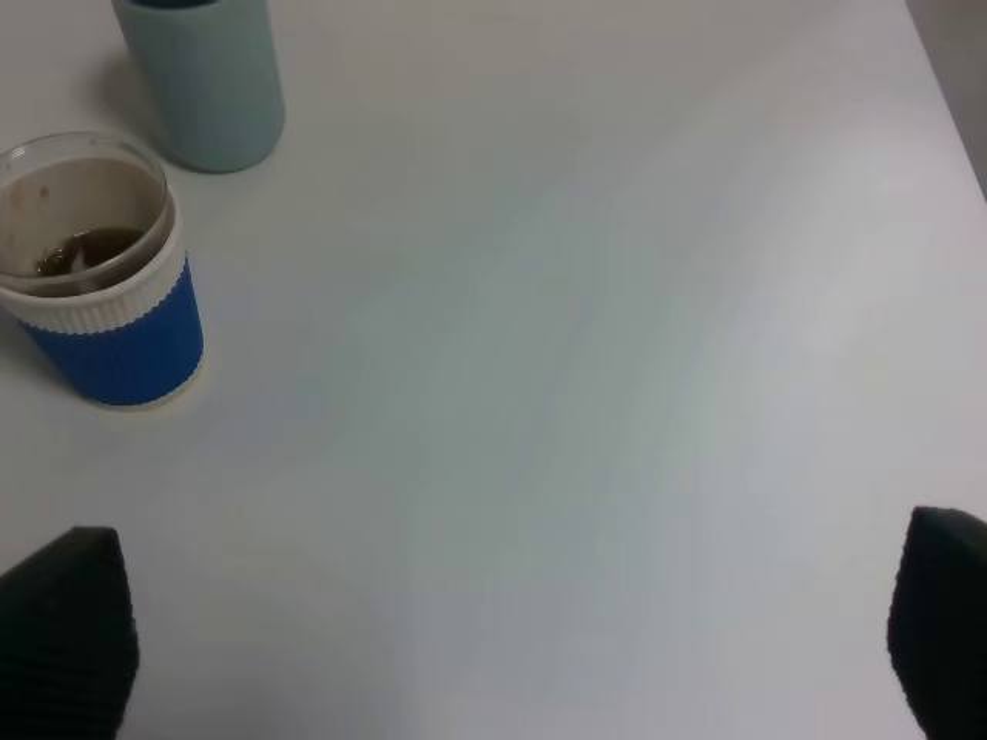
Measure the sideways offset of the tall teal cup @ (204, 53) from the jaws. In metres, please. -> Left 0.125 m
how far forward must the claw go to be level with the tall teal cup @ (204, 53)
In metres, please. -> About 0.321 m
